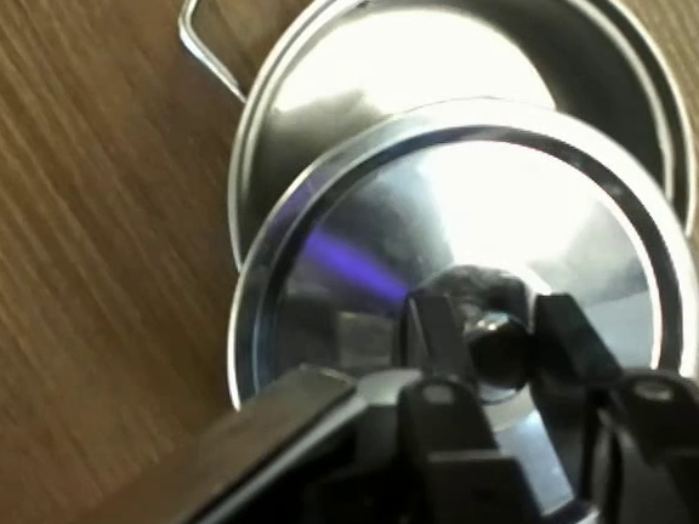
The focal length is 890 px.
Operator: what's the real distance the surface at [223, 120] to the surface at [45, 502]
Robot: 3.8 in.
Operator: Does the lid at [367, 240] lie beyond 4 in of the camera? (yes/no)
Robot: Yes.
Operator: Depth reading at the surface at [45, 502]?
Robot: 8.1 in.
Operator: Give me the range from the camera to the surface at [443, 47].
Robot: 8.0 in.
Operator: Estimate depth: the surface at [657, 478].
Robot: 4.3 in.
